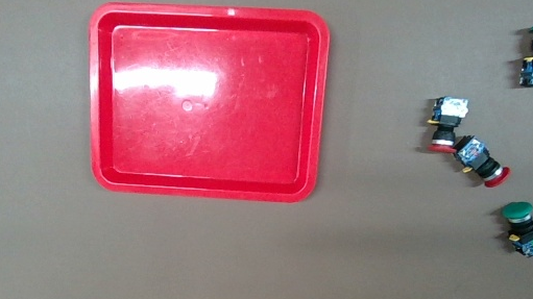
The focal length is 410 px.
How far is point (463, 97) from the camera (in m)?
0.58
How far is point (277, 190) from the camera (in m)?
0.61
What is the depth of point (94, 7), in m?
0.58
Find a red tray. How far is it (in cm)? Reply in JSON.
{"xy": [207, 94], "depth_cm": 59.8}
